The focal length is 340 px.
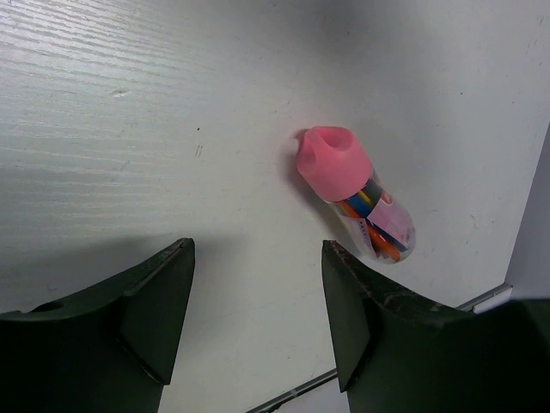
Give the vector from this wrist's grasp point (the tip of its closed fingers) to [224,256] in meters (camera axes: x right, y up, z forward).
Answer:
(-0.022, -0.013, 0.066)

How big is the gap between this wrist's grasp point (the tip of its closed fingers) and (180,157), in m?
0.07

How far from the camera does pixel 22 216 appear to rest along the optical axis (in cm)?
14.3

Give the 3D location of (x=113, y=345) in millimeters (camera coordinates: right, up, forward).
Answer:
(-34, -30, 74)

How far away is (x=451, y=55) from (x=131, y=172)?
0.32m

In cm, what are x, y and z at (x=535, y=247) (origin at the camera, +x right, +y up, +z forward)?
(50.0, -7.0, 62.3)

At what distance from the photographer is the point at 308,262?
26.7 centimetres

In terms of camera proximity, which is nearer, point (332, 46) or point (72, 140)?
point (72, 140)

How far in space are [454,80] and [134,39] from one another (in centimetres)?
31.5

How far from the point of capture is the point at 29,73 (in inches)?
5.25

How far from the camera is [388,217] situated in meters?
0.24

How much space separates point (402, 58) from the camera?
0.28 meters

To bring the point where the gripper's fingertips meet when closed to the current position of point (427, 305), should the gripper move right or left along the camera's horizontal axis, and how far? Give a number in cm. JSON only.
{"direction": "right", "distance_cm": 4.1}

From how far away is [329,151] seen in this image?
20.3 cm

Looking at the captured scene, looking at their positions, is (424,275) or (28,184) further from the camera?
(424,275)

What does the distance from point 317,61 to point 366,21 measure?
57 mm

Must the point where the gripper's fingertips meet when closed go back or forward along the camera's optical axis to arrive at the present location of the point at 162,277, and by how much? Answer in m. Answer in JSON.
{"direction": "back", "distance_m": 0.044}

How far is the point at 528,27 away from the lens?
16.43 inches

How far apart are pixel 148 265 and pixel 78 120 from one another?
8.3 centimetres

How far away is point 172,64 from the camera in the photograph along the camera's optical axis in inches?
6.55

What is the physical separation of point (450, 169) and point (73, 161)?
375 mm

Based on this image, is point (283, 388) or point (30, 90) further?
point (283, 388)

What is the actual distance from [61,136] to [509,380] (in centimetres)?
16.7

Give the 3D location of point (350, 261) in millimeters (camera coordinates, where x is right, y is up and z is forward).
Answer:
(27, -17, 113)

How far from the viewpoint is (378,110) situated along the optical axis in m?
0.28

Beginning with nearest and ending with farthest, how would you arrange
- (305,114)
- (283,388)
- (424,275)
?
(305,114) < (283,388) < (424,275)

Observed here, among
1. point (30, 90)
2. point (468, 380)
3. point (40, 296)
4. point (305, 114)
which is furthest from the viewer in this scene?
point (305, 114)
